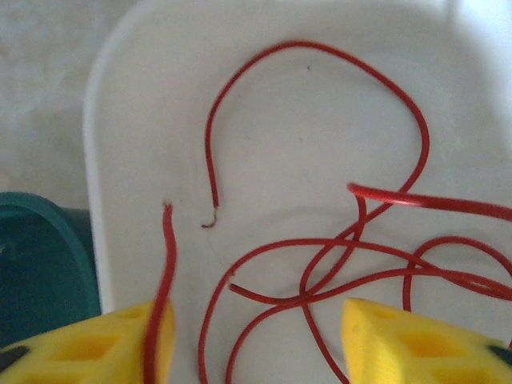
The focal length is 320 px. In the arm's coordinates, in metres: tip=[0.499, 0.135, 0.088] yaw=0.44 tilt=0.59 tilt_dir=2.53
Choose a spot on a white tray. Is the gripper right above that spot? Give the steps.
White tray: at (100, 200)
Spot straight below the gripper: (300, 272)
Offset right in the image ≈ -0.067 m
Offset up in the image ≈ 0.035 m
Image right, in the arm's axes = (cos(yaw), sin(yaw)) = (cos(0.44), sin(0.44)) = (0.905, 0.426)
Image up, in the arm's axes = (-sin(yaw), cos(yaw)) = (-0.426, 0.905)
Move = offset right * image right + offset up * image up = -0.067 * (0.905, 0.426) + 0.035 * (-0.426, 0.905) = (-0.076, 0.003) m
New position = tip + move = (0.499, 0.135) + (-0.076, 0.003) = (0.423, 0.138) m
Distance to move = sqrt((-0.076)^2 + 0.003^2) = 0.076 m
Lined up (within 0.02 m)? 0.076 >= 0.02, so no
